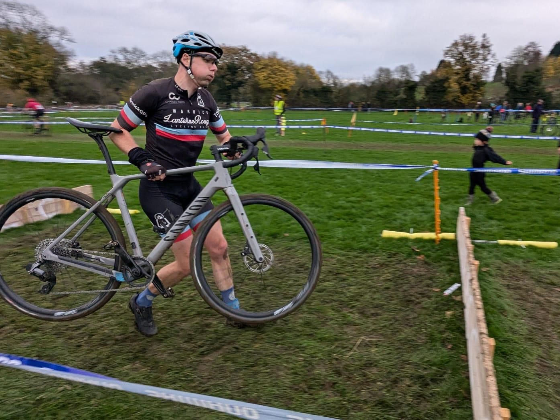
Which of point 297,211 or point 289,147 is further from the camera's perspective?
point 289,147

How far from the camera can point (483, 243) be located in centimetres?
528

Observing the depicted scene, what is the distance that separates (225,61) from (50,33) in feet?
72.9

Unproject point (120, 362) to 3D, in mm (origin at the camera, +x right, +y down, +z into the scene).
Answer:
(-1152, 1099, 2868)

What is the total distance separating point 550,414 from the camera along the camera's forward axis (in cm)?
242

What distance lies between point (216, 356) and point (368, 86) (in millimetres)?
52999

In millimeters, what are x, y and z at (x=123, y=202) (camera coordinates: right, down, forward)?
(-1222, -55, 3096)

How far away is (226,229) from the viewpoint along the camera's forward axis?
3850 millimetres

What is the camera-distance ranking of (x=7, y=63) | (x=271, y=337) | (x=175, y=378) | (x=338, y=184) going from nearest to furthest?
(x=175, y=378), (x=271, y=337), (x=338, y=184), (x=7, y=63)

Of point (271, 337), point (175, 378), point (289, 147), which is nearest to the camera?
point (175, 378)

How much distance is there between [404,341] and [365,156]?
10.4m

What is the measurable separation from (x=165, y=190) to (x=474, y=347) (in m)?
2.41

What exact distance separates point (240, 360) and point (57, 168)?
977 centimetres

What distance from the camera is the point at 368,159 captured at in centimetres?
1244

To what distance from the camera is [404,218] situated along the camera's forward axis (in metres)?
6.37

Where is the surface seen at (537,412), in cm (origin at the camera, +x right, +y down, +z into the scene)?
(160, 125, 243)

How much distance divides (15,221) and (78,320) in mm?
1093

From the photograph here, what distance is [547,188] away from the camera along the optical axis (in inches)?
325

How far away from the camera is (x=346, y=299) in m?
3.81

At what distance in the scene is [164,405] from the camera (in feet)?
7.95

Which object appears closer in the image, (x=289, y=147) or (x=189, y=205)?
(x=189, y=205)

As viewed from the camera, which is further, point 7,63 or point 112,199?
point 7,63

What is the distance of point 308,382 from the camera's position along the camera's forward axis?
2.66 meters
